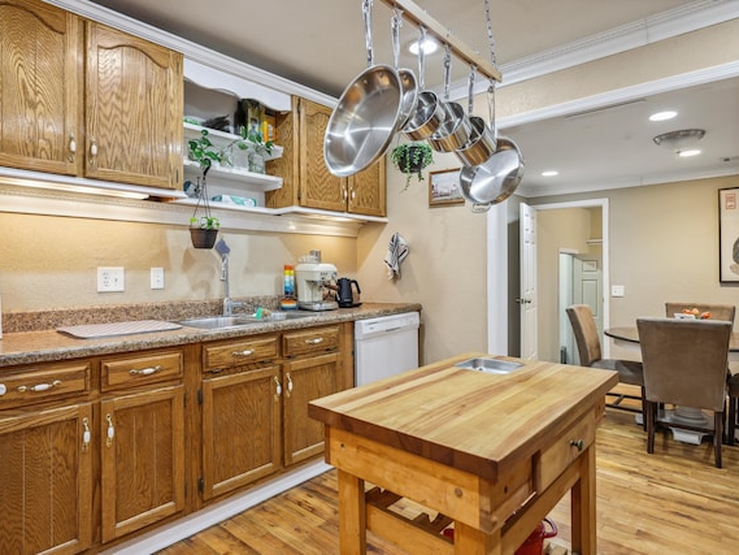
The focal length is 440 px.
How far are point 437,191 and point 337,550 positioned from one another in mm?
2336

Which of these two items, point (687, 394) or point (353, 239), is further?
point (353, 239)

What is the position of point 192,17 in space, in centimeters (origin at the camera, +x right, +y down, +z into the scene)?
(-90, -131, 221)

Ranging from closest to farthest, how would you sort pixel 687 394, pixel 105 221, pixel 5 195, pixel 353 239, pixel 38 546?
pixel 38 546 < pixel 5 195 < pixel 105 221 < pixel 687 394 < pixel 353 239

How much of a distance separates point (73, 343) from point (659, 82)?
3.03 meters

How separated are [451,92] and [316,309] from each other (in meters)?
1.80

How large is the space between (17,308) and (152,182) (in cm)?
84

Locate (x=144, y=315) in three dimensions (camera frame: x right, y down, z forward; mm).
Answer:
(-1243, 208, 2405)

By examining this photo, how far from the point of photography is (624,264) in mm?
5252

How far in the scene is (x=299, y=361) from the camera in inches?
96.9

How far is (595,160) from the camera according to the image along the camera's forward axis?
4418mm

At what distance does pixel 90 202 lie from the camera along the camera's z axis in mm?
2208

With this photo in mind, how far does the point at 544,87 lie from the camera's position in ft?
8.97

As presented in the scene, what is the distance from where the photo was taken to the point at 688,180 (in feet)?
16.1

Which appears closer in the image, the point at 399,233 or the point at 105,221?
the point at 105,221

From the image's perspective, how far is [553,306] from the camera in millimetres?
5976

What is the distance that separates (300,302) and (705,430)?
9.28 feet

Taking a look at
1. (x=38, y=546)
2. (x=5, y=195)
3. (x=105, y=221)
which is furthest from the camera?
(x=105, y=221)

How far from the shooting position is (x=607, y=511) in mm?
2288

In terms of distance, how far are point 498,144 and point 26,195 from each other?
2155mm

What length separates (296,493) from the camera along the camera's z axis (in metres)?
2.45

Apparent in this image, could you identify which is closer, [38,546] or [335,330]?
[38,546]

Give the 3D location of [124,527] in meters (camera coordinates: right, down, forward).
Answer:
(-1.01, 1.02, 1.78)
